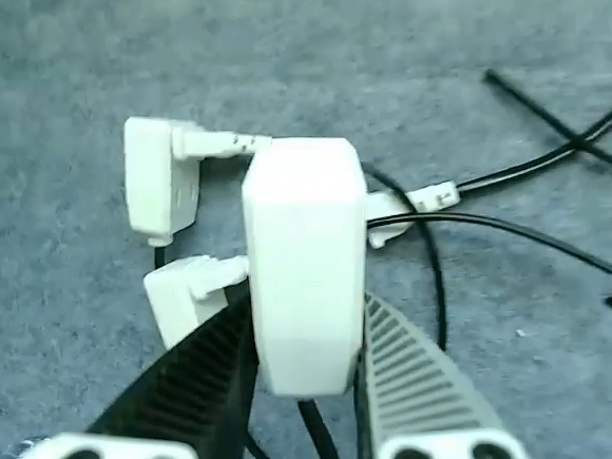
Does the camera see pixel <592, 400> at a greater distance than pixel <60, 109>? No
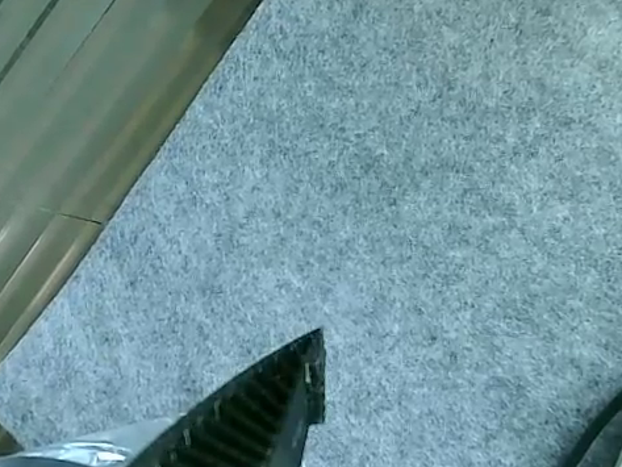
Does the camera see pixel <168, 355> at a greater distance than pixel <488, 466>? Yes
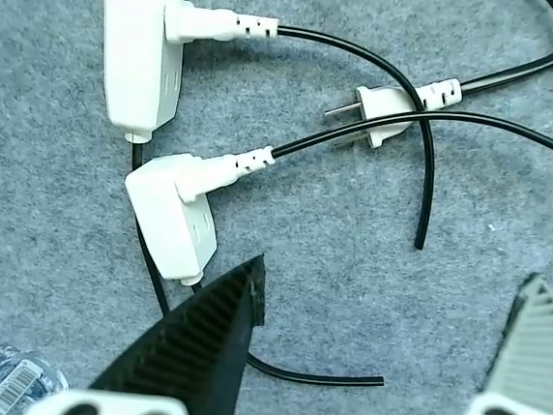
Does the camera see the barcode label at pixel <6, 389> at a greater distance than the two-prong plug at pixel <383, 113>? Yes
